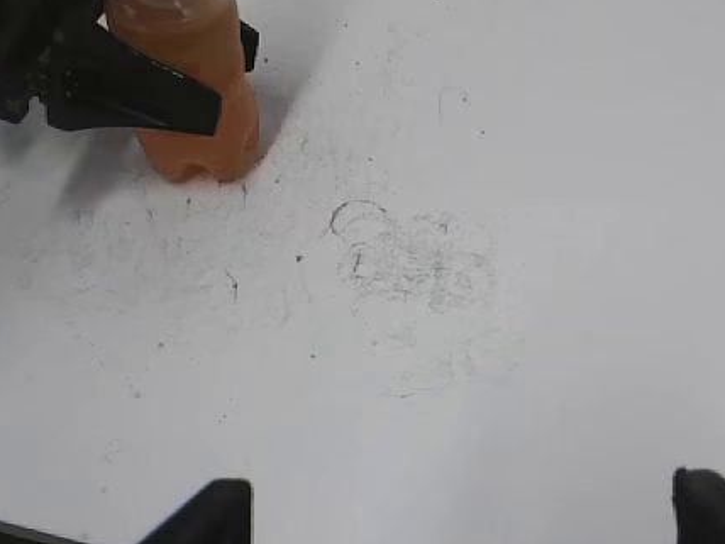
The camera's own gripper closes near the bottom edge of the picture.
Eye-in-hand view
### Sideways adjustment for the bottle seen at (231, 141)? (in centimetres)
Left 11.1 cm

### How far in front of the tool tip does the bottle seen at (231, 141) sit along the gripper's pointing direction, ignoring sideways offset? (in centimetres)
32.7 cm

